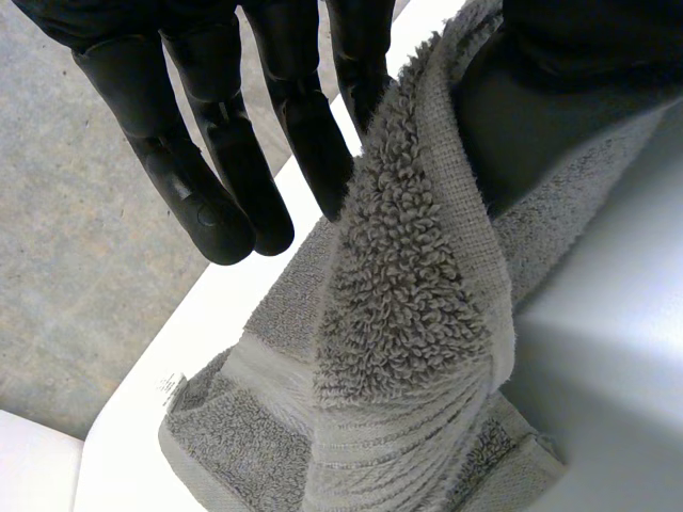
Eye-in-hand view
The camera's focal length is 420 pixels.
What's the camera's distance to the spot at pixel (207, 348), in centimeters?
46.4 cm

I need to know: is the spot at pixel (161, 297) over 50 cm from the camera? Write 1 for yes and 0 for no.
1

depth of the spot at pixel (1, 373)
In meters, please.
0.582 m

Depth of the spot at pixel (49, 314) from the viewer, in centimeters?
59.9 cm

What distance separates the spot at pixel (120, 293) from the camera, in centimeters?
63.9 cm

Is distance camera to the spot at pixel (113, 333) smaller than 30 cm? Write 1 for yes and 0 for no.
0

